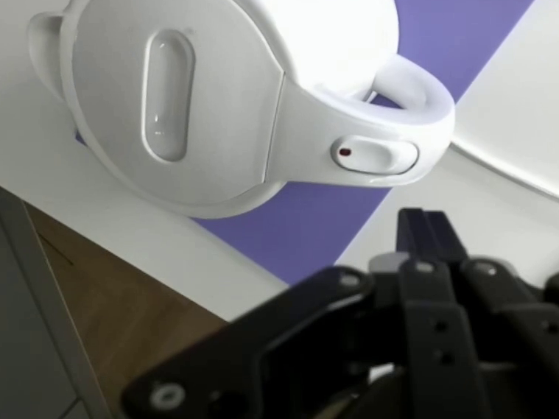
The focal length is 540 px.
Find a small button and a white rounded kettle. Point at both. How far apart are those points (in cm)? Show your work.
Small button: pixel (373, 155), depth ~ 22.6 cm
White rounded kettle: pixel (223, 72), depth ~ 22.0 cm
Offset in the image plane ~ 7.0 cm
Depth offset = 22.6 - 22.0 = 0.6 cm
Total distance = sqrt(offset in the image plane**2 + depth offset**2) = sqrt(7.0**2 + 0.6**2) = 7.0 cm
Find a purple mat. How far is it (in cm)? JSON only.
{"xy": [487, 7], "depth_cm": 34.8}
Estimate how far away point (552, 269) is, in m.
0.410
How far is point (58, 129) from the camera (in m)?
0.497
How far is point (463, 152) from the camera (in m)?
0.389
